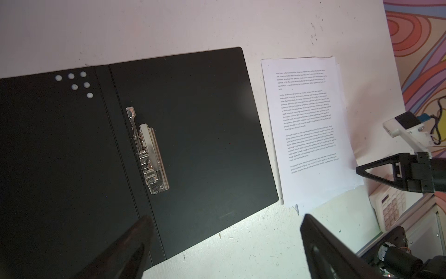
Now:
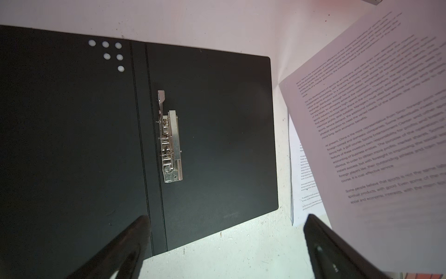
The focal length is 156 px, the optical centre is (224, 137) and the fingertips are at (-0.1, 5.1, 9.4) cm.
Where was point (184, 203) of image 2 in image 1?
[175, 211]
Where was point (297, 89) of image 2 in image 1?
[276, 80]
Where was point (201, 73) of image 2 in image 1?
[169, 81]
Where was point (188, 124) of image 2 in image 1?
[166, 134]
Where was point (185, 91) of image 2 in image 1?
[156, 102]
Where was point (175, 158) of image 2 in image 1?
[156, 169]
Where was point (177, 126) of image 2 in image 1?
[151, 138]
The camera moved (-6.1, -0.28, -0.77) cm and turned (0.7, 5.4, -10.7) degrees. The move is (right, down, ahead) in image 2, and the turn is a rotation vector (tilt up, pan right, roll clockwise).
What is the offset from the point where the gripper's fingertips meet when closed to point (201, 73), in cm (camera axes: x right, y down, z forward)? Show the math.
Match in image 1: (169, 81)
Lens distortion: small
Without the rotation = (169, 81) rotated by (-0.7, -5.4, 10.7) degrees = (164, 70)
Shift in x = 164 - 201 = -37 px
Pixels from centre = 164 - 224 = -60 px
Depth = (focal length * move right - pixels from centre * move ahead) / shift = (156 * (-6.1) - (-60) * (-0.77)) / (-37) = (-951.6 - 46.2) / (-37) = -997.8 / (-37) = 27.0 cm
Right of the camera ≈ -4.0 cm
Down from the camera ≈ -10.3 cm
From the fingertips = (right, down, depth) - fingertips = (-4.0, -10.3, 27.0) - (-0.1, 5.1, 9.4) = (-3.9, -15.4, 17.6) cm
Is that point where the fingertips would close? no
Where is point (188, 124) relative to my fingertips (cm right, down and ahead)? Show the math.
Match in image 1: (166, 134)
Lens distortion: small
Without the rotation = (166, 134) rotated by (-0.7, -5.4, 10.7) degrees = (150, 123)
Shift in x = 150 - 188 = -38 px
Pixels from centre = 150 - 224 = -74 px
Depth = (focal length * move right - pixels from centre * move ahead) / shift = (156 * (-6.1) - (-74) * (-0.77)) / (-38) = (-951.6 - 56.98) / (-38) = -1008.58 / (-38) = 26.5 cm
Right of the camera ≈ -6.0 cm
Down from the camera ≈ -2.0 cm
From the fingertips = (right, down, depth) - fingertips = (-6.0, -2.0, 26.5) - (-0.1, 5.1, 9.4) = (-5.9, -7.1, 17.1) cm
Is that point where the fingertips would close? no
